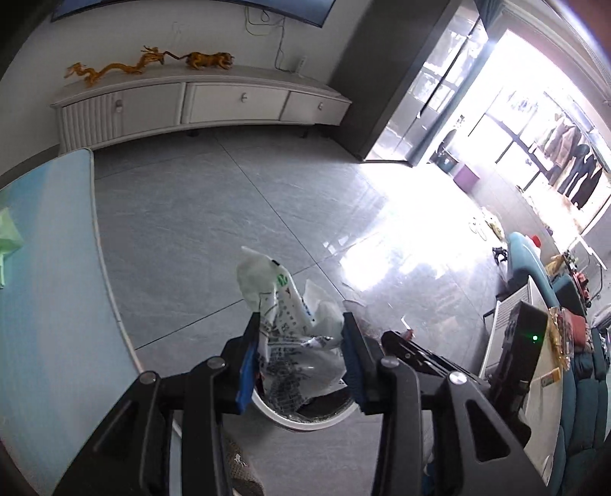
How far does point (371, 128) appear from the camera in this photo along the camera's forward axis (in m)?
1.46

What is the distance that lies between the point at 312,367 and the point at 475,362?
135.3cm

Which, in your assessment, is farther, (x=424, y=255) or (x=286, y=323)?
(x=424, y=255)

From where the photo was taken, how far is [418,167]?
2321 millimetres

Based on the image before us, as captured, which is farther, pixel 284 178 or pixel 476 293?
pixel 476 293

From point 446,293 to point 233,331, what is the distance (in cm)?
113.6

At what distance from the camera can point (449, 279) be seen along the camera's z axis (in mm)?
1223

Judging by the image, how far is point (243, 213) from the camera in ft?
2.96

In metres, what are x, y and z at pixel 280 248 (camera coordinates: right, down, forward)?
(-0.080, -0.029, 0.870)

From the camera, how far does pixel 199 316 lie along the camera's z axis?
0.61m

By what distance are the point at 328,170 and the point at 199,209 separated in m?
0.85

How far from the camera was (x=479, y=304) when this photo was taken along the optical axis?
4.064 feet

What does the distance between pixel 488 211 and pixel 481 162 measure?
757mm

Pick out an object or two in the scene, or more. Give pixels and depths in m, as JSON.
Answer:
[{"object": "crumpled printed plastic bag", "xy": [294, 324], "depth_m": 0.103}]

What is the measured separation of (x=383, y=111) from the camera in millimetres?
1333

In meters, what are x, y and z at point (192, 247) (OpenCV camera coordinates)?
(-0.368, -0.030, 0.725)

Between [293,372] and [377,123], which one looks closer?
[293,372]

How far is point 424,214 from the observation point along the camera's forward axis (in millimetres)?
1588
